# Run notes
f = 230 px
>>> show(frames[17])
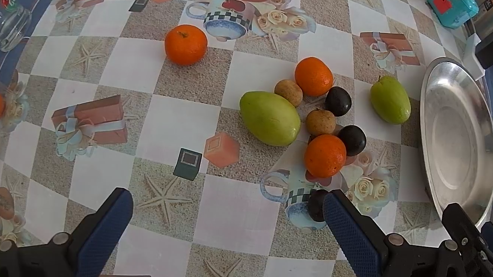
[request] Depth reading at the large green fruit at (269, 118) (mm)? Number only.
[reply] 166
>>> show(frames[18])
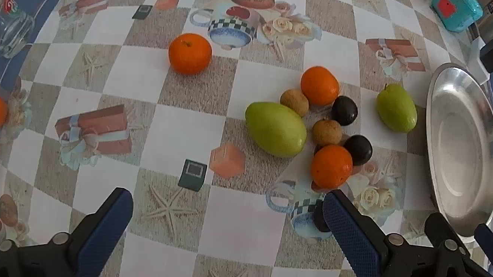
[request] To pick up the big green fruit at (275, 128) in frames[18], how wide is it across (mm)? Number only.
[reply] 52
